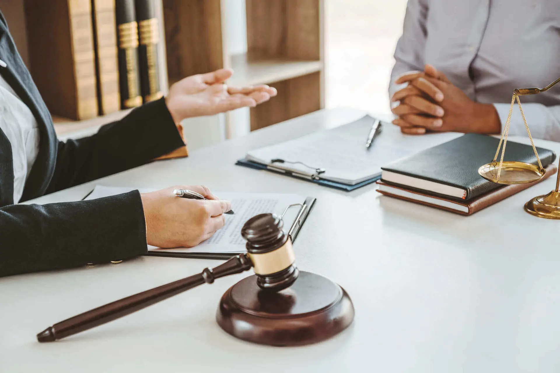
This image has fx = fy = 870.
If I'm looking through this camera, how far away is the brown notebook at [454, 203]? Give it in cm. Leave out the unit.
97.9
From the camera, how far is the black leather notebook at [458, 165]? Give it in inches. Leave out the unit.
40.8
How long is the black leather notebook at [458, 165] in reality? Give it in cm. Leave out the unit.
20.6
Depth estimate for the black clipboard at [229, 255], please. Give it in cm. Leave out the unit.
88.7
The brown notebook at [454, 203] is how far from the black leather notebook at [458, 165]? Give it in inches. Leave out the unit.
2.9
